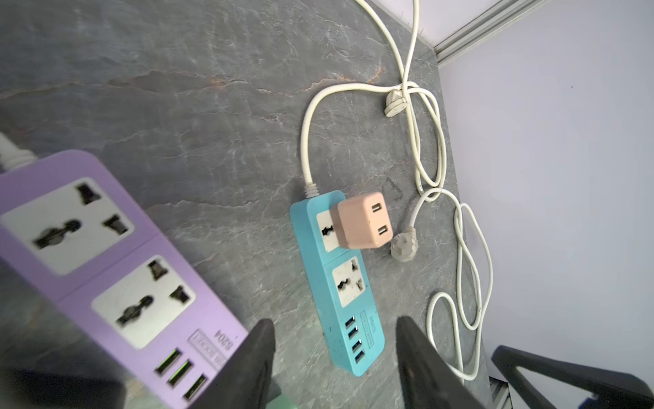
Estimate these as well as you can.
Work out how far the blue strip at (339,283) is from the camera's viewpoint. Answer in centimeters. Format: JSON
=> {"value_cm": 21.6}
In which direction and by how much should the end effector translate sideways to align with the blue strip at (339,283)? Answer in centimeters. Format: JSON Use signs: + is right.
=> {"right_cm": 1.0}
